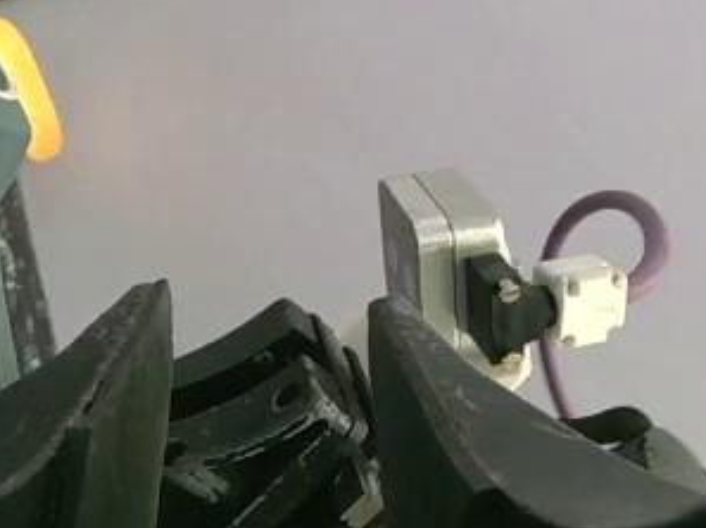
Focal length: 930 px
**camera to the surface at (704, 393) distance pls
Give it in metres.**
Around 0.808 metres

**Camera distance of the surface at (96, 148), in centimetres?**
Around 92.3 centimetres

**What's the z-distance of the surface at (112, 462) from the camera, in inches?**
Around 3.6 inches

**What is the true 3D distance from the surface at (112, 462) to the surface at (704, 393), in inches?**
Around 31.1 inches

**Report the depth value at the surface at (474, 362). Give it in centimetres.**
Around 23.6 centimetres

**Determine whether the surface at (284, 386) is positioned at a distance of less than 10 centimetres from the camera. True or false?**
False

